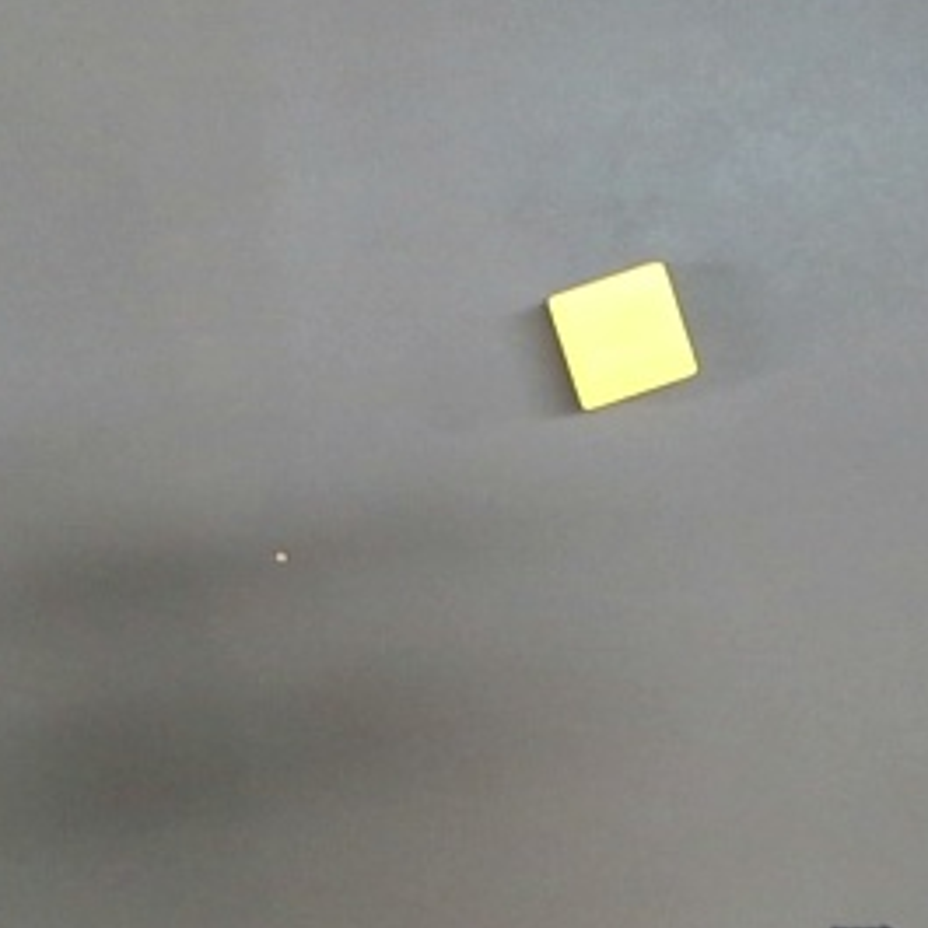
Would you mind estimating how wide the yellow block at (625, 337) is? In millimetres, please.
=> 48 mm.
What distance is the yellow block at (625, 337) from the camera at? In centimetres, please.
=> 55.3 cm.
